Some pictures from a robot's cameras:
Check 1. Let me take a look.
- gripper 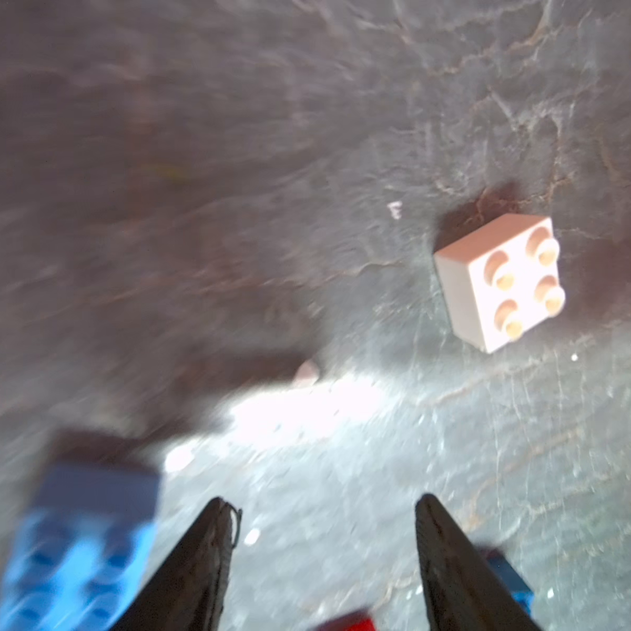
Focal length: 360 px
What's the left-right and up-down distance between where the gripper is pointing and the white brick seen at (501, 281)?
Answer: 5.6cm right, then 4.6cm up
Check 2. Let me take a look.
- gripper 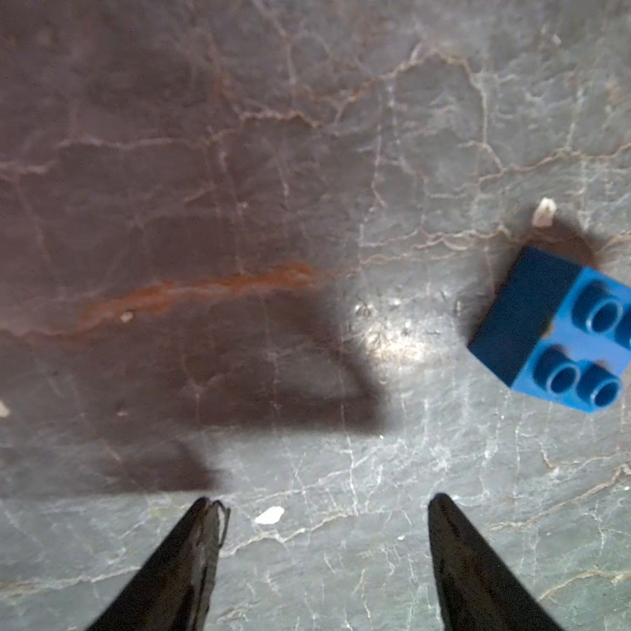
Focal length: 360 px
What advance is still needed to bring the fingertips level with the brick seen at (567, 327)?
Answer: 1.1cm
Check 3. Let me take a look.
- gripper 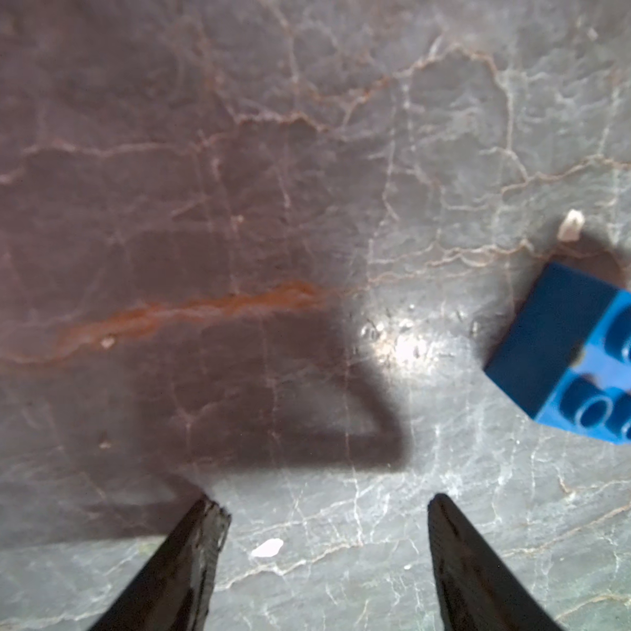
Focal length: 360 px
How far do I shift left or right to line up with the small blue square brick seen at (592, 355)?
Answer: 5.7cm right
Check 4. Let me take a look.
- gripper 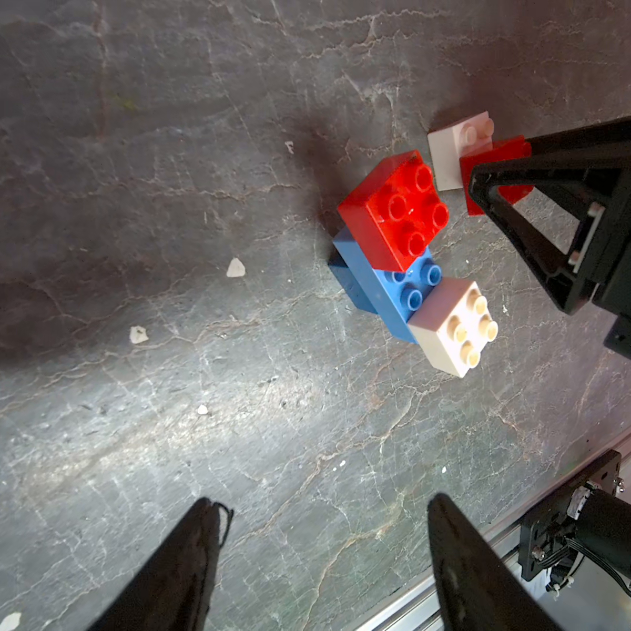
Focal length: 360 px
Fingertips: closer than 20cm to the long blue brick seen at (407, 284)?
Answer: yes
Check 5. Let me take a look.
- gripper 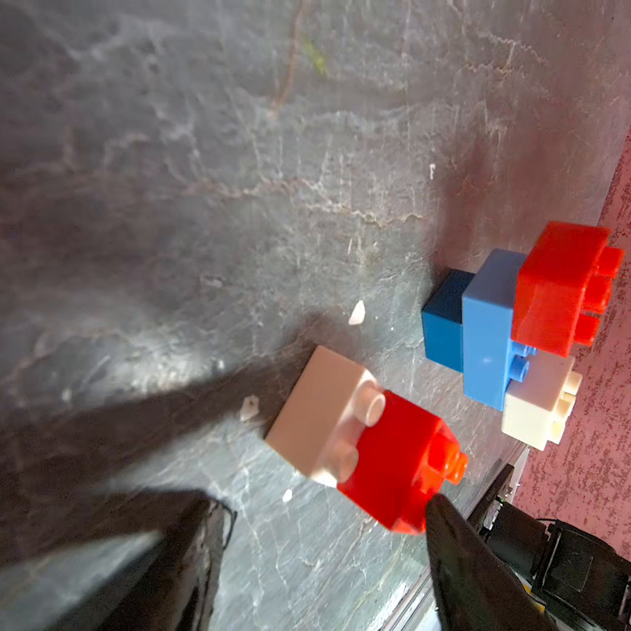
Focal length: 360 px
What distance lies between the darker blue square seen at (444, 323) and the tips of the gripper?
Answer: 9.6cm
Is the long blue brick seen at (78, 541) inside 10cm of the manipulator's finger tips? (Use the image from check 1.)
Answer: yes
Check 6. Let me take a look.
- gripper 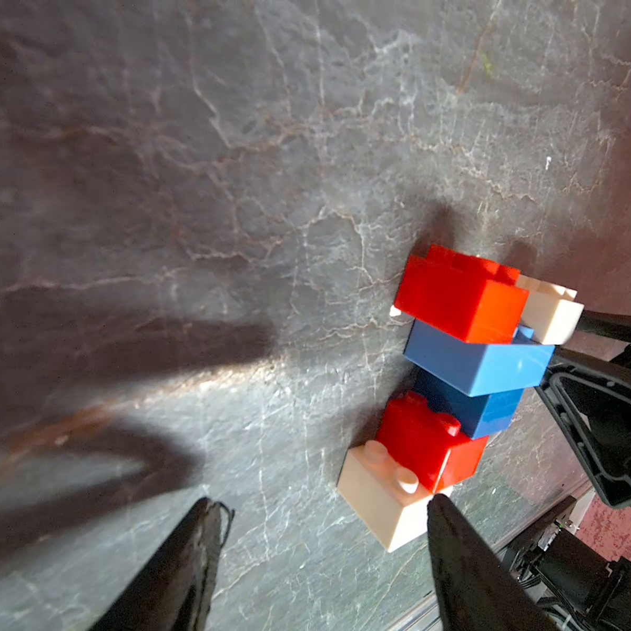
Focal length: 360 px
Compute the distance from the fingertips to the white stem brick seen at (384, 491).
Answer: 4.4cm
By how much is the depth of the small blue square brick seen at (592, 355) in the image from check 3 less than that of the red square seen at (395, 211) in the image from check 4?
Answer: 5.6cm
